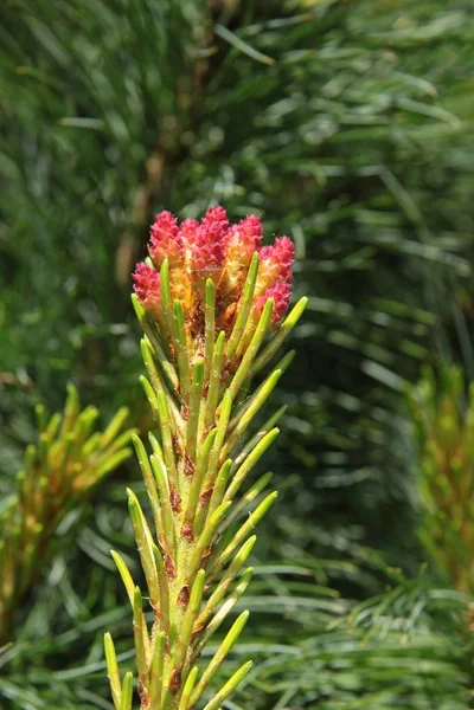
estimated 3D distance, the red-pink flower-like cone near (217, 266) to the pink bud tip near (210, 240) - 0.5 centimetres.
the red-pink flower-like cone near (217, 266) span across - 2.9 centimetres.
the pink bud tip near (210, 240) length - 1.2 centimetres.
